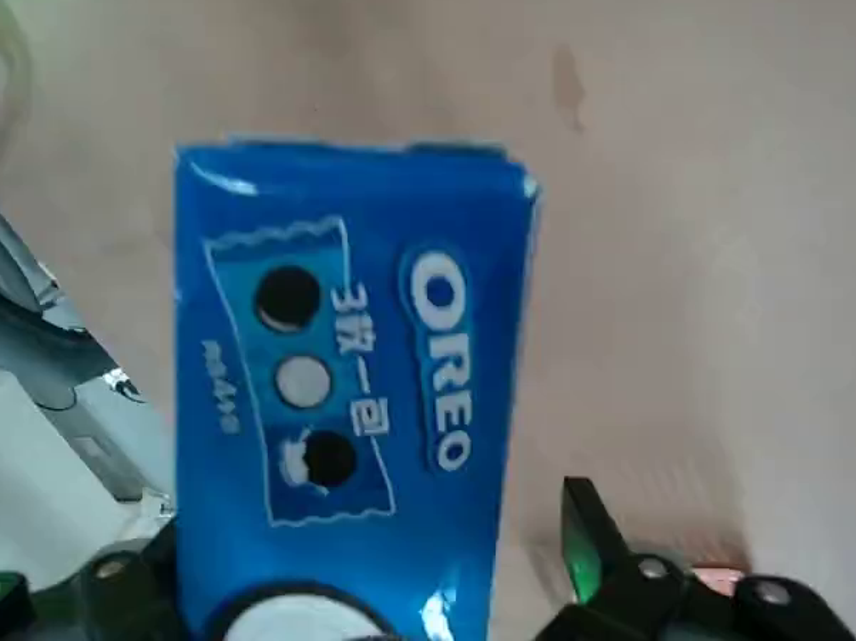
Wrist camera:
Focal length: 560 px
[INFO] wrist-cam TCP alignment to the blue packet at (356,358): Left: 0.2 centimetres / up: 5.2 centimetres.
